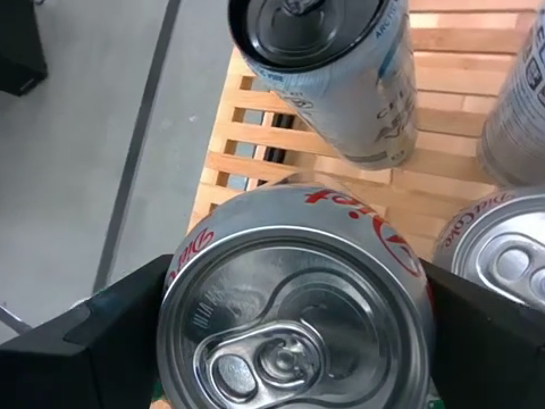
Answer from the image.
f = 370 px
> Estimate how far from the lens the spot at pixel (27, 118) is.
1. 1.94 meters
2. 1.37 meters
1
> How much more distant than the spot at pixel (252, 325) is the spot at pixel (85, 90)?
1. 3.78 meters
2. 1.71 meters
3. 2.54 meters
2
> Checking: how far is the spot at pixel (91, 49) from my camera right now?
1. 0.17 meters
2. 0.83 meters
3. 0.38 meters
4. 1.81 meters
4
